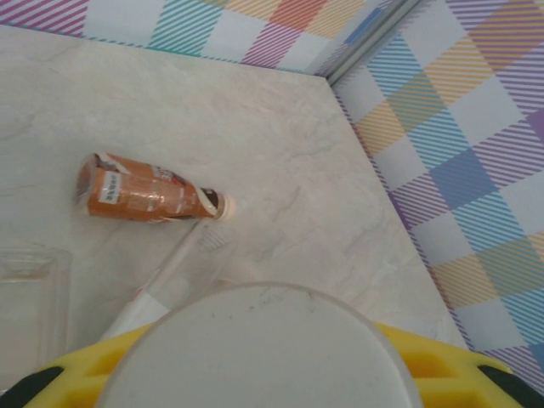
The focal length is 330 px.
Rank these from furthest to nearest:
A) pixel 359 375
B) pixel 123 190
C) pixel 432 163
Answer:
pixel 432 163 → pixel 123 190 → pixel 359 375

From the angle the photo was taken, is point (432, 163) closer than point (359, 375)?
No

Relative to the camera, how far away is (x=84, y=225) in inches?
12.48

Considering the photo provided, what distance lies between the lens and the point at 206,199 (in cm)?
36.6

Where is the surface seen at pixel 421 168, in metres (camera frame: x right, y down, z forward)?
(0.308, -0.073, 0.665)

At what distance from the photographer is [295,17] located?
55.6 cm

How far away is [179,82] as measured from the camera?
0.473 m

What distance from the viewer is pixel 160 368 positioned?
55 mm

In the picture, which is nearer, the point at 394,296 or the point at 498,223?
the point at 394,296

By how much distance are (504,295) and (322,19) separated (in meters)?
0.590

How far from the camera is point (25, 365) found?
0.249m

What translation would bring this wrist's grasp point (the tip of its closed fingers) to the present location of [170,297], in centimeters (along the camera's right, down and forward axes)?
(-9.8, 5.8, 24.1)

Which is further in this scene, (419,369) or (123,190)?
(123,190)

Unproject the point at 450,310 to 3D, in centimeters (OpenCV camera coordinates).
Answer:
(36.6, 21.1, 66.0)

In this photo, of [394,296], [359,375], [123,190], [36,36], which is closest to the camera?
[359,375]

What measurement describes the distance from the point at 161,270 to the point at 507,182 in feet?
1.880

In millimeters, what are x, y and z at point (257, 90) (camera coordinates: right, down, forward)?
(-17, -196, 571)

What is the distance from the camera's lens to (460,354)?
0.067 m

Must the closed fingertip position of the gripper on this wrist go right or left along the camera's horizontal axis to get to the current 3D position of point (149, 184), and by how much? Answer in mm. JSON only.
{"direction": "left", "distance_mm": 111}

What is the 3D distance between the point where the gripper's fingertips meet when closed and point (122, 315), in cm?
24.7

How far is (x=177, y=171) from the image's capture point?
406mm

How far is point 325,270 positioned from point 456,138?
368 millimetres

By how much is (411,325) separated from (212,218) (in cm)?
37.9

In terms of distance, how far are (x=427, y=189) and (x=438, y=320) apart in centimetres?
24.6

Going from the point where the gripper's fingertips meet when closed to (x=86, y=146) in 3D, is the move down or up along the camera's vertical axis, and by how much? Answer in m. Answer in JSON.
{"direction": "up", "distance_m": 0.097}

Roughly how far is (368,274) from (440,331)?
185 mm

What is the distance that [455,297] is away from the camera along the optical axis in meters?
0.650
